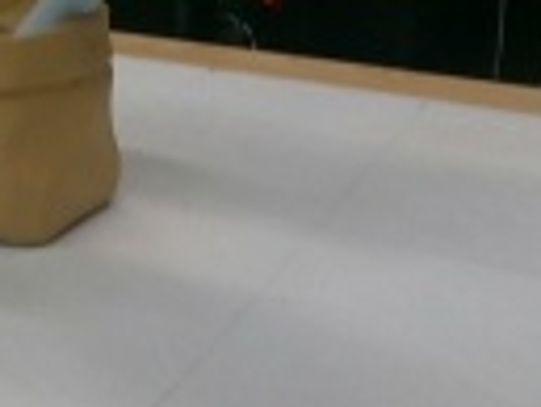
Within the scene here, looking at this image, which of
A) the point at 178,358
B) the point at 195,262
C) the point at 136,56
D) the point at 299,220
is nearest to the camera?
the point at 178,358

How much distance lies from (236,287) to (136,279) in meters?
0.03

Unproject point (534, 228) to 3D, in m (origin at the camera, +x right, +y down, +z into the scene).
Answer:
(0.096, 0.009, 0.338)

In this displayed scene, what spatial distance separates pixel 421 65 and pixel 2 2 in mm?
1461

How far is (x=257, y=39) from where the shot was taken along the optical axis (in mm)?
2144

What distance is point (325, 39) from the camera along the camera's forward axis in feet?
6.42

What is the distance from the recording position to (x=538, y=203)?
0.36 metres

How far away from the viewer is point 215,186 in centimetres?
36.9

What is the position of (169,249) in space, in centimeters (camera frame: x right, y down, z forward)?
(-3.6, 1.7, 32.3)

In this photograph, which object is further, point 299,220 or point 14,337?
point 299,220

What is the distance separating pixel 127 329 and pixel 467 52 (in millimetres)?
1599

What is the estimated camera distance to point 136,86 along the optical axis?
1.591ft

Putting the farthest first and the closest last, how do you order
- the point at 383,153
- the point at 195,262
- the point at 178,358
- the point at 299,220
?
1. the point at 383,153
2. the point at 299,220
3. the point at 195,262
4. the point at 178,358

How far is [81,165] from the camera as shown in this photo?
32.3 centimetres

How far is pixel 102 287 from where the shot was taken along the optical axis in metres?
0.30

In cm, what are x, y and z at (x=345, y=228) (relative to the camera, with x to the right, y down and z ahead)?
(2.7, 1.0, 33.7)

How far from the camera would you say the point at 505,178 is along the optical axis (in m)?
0.38

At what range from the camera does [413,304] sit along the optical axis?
292 mm

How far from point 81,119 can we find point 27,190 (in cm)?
3.1

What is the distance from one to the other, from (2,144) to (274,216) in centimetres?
10.4

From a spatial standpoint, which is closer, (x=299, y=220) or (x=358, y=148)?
(x=299, y=220)

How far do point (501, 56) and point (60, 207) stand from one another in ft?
5.12

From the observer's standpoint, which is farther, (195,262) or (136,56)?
(136,56)
